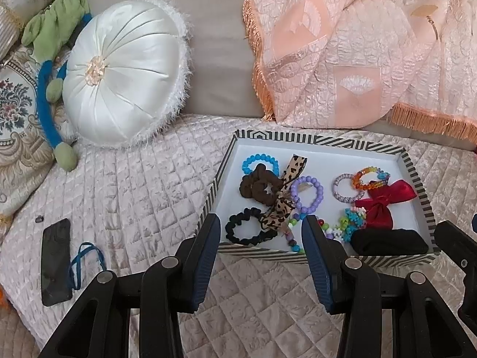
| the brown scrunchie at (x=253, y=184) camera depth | 32 centimetres |
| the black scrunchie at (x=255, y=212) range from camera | 30 centimetres |
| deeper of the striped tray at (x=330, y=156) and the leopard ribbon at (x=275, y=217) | the striped tray |
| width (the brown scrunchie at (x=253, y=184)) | 6 centimetres |
